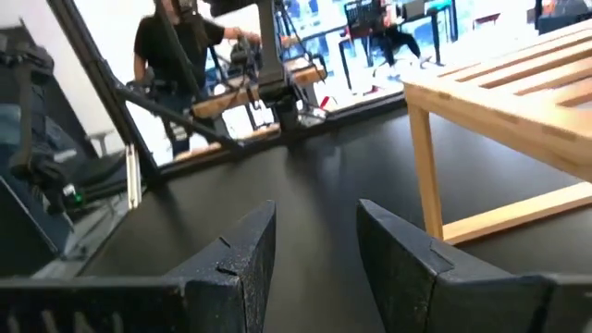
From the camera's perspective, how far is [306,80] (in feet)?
2.625

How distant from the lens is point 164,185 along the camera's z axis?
2.323 ft

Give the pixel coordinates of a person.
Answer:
[176, 46]

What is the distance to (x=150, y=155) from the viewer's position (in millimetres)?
706

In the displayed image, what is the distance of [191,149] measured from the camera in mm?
800

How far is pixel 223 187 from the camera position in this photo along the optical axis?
0.591 meters

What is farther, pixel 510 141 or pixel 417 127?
pixel 417 127

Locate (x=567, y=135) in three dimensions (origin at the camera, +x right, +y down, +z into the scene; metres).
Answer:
(0.101, -0.011, 0.111)

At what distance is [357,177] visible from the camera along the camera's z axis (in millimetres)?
472

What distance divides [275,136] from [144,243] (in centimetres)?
37.5

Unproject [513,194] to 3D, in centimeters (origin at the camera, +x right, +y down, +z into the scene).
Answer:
(24.4, 3.2, 33.2)

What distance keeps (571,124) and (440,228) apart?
0.191 meters

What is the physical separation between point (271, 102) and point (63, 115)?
2878 mm

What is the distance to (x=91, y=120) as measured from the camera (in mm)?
2817

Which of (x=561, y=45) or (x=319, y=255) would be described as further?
(x=319, y=255)

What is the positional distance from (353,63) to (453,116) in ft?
10.223

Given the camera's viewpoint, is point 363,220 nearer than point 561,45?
Yes

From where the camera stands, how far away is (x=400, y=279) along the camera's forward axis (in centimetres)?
7.1
